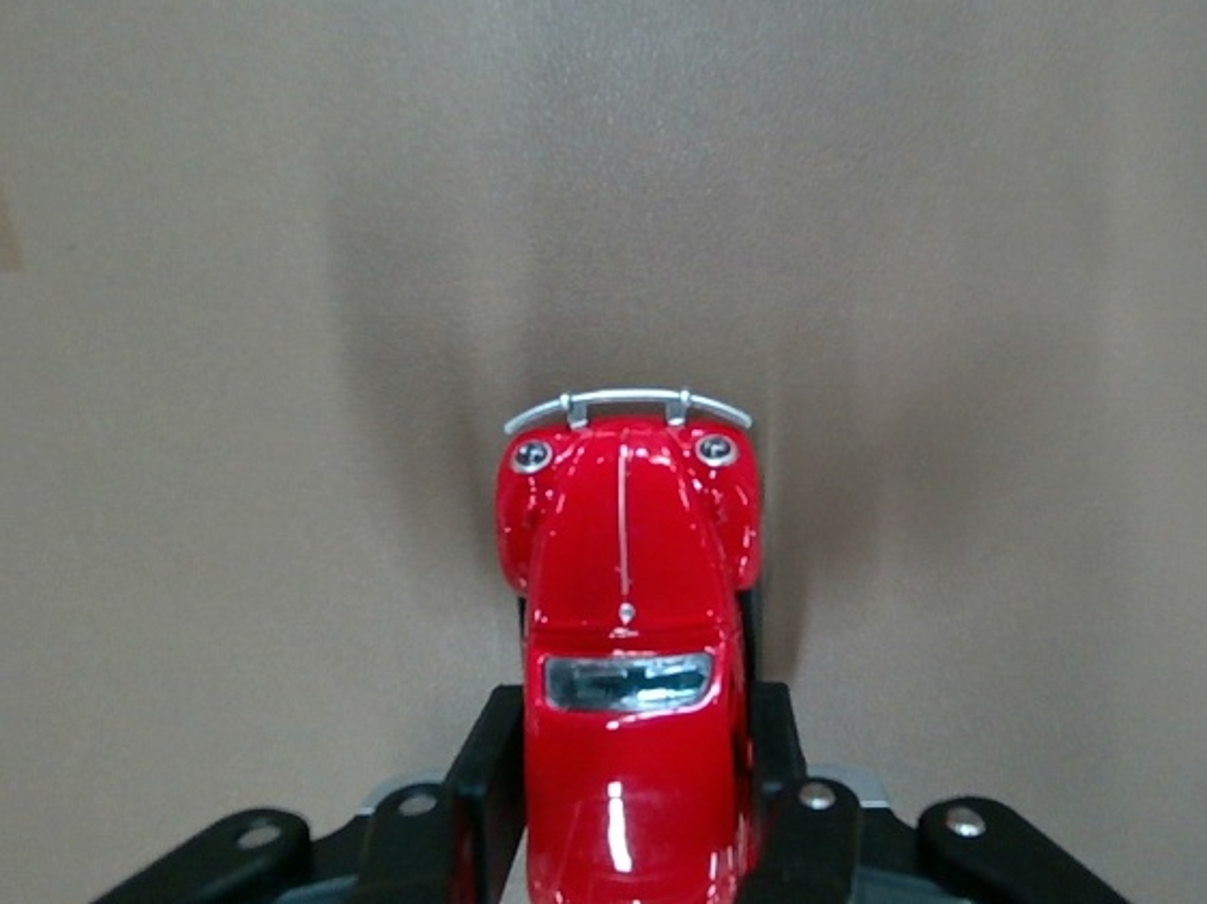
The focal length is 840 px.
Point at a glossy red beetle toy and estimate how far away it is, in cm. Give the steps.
Location: (628, 512)
Opposite edges: (525, 654), (744, 654)
Apparent span = 744 - 525 = 219 px
Physical span ≈ 3.5 cm
Depth = focal length * physical span / apparent span = 840 * 3.5 / 219 = 13.4 cm
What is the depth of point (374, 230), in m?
0.146
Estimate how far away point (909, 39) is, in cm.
14.0
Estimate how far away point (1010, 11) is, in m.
0.139
